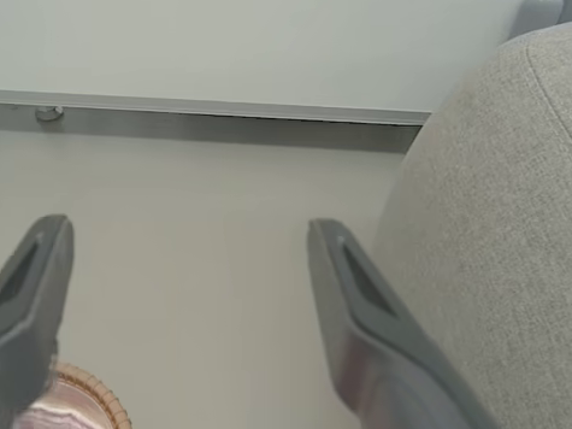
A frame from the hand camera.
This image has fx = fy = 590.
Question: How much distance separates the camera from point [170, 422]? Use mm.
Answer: Around 510mm.

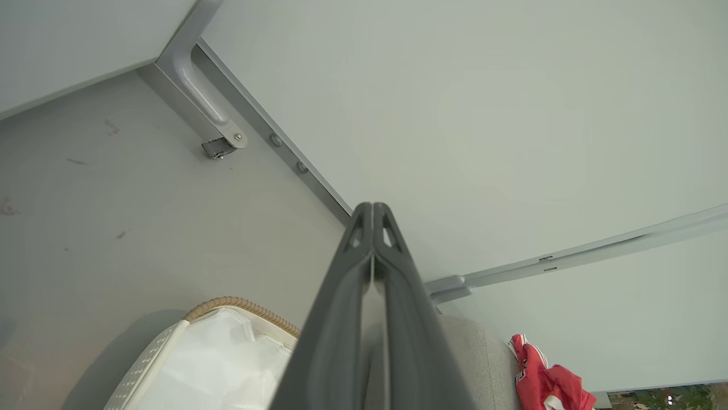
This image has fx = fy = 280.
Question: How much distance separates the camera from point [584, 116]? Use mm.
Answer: Around 522mm.

